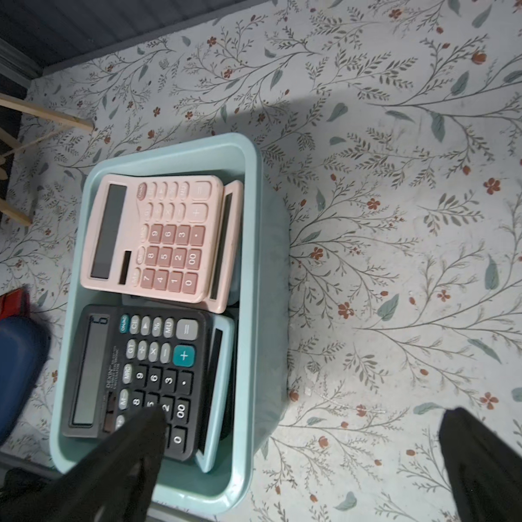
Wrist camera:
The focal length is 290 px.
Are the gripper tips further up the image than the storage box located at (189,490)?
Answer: yes
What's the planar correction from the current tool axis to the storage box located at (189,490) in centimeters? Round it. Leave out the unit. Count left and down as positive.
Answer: +9, +17
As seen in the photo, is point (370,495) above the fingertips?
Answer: no
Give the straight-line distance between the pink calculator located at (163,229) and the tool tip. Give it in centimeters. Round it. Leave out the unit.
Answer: 26
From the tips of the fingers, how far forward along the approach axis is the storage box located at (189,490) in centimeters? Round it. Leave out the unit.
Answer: 7
